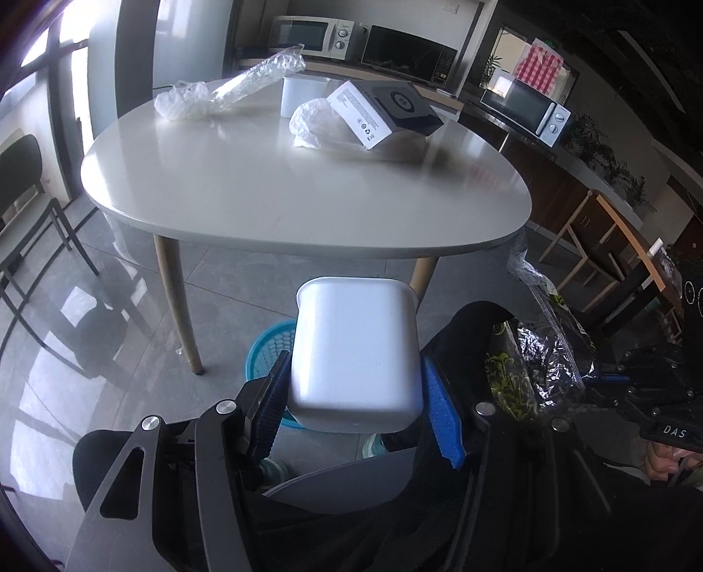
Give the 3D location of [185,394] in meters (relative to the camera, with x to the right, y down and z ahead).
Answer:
(-0.523, 0.320, 0.672)

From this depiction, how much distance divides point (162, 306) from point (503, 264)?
1749 millimetres

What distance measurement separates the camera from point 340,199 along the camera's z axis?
18.1 centimetres

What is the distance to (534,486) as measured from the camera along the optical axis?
0.05 m

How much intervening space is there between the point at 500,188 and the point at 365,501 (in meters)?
0.44

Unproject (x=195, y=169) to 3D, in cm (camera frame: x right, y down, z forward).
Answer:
(-12.8, -9.8, 17.4)

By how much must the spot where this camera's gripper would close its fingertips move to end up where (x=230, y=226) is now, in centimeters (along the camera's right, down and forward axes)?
(-7.0, -7.1, 0.7)

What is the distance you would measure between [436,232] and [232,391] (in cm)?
77.6

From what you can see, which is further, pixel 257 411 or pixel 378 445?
pixel 378 445

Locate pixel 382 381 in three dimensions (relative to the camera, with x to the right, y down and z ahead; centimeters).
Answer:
(1.1, 3.5, 10.1)

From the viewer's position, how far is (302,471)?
2.051 ft

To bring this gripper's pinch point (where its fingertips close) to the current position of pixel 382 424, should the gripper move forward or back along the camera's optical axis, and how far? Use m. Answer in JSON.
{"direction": "back", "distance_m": 0.025}

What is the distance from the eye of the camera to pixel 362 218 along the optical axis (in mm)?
170

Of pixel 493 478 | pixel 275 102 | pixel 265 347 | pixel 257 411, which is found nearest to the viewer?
pixel 493 478

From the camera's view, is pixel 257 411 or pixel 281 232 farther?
pixel 281 232

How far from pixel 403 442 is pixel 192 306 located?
836mm

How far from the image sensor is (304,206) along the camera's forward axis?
166 millimetres

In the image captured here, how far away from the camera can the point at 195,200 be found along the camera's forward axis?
14.8 centimetres

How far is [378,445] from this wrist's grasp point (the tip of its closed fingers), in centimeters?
65.0

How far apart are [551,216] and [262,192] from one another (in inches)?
90.93

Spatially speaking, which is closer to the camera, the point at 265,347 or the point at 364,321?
the point at 364,321

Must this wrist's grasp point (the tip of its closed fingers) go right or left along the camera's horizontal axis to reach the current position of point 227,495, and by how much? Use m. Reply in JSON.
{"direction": "left", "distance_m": 0.030}

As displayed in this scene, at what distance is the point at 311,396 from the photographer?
0.318 feet

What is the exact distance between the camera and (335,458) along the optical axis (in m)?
0.67

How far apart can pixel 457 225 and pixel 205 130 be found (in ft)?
0.93

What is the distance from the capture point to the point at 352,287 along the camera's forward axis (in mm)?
127

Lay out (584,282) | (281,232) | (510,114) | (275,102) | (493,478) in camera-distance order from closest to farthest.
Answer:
(493,478) → (281,232) → (275,102) → (510,114) → (584,282)
